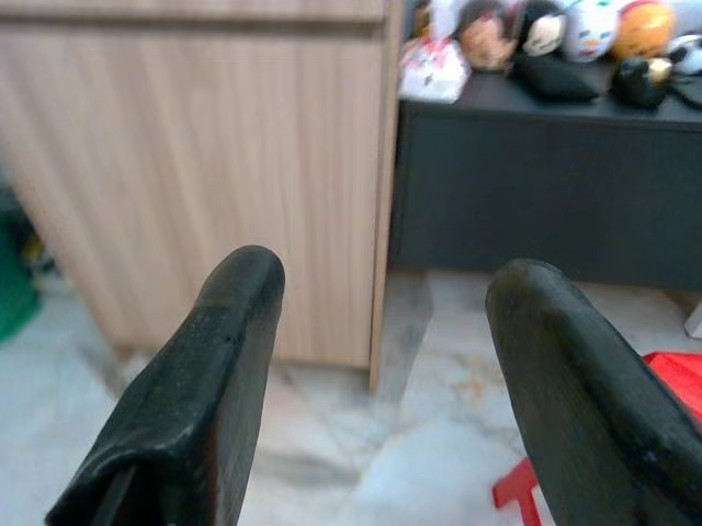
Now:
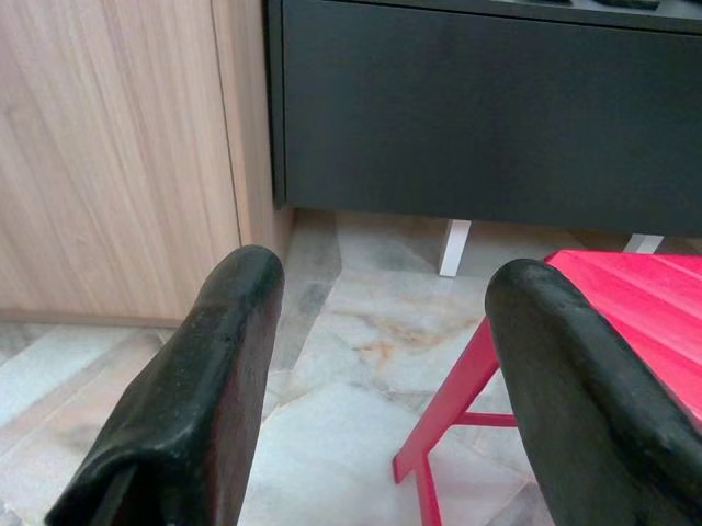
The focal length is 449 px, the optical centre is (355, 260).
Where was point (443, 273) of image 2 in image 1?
hidden
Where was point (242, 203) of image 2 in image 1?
[380, 279]
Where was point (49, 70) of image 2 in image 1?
[252, 190]
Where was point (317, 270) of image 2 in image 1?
[412, 311]
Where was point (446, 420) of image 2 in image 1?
hidden
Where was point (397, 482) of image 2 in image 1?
[497, 508]
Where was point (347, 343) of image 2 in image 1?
[444, 381]
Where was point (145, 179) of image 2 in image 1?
[306, 260]
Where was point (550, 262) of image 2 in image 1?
[649, 362]
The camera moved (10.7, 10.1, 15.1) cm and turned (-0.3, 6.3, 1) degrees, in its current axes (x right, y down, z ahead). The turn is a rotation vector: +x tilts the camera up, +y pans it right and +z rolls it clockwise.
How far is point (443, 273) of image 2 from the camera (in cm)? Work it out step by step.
Match in image 1: hidden, so can't triangulate
Depth ≈ 101.6 cm
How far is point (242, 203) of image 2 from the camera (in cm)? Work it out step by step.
Match in image 1: (380, 279)
Lens distortion: small
Corrected for the turn = (380, 279) rotated by (0.3, -6.3, -1) degrees = (331, 277)
Parallax in x = 331 - 242 = 89 px
Pixels from centre = 331 - 355 = -24 px
Depth = (focal length × move right - pixels from centre × move ahead) / parallax = (449 × 10.7 - (-24) × 15.1) / 89 = (4804.3 - (-362.4)) / 89 = 5166.7 / 89 = 58.1 cm
